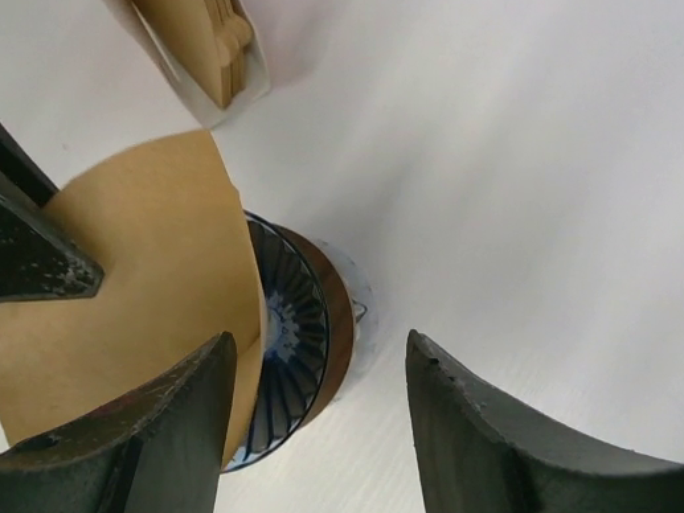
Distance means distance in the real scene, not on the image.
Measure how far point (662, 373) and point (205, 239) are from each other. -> 0.279 m.
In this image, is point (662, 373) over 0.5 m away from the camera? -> No.
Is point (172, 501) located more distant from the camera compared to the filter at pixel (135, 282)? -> No.
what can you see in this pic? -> a brown paper coffee filter, a ribbed round dripper with a brown band, a stack of brown papers in a white holder, and black gripper parts.
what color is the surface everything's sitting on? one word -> white
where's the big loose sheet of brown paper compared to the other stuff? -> it's next to the black gripper part on the left and partly covers the ribbed dripper.
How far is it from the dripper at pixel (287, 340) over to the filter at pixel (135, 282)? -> 0.058 m.
